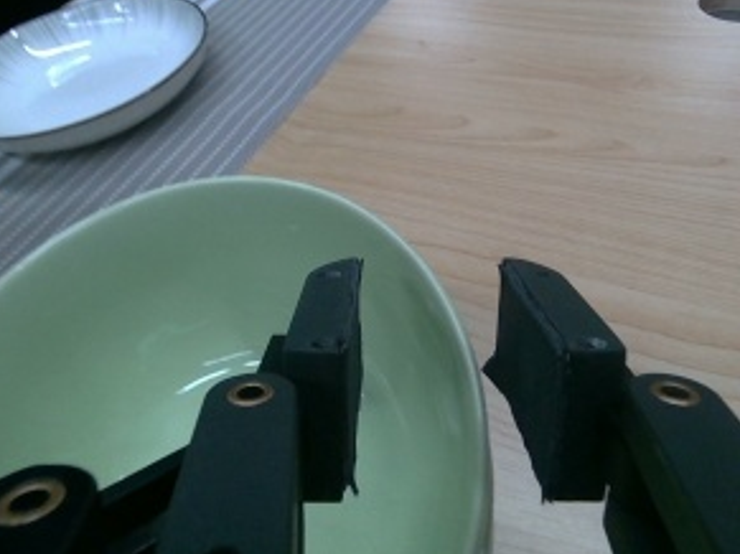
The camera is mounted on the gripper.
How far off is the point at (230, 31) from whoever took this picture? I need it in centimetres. 43.0 cm
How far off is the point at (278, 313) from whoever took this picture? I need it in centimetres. 16.3 cm
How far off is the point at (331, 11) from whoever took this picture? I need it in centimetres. 42.6 cm
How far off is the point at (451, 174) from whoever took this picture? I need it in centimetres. 29.2 cm
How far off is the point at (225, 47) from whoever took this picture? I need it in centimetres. 41.6 cm
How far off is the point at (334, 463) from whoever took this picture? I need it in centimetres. 7.7 cm
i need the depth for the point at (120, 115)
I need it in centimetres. 32.7 cm
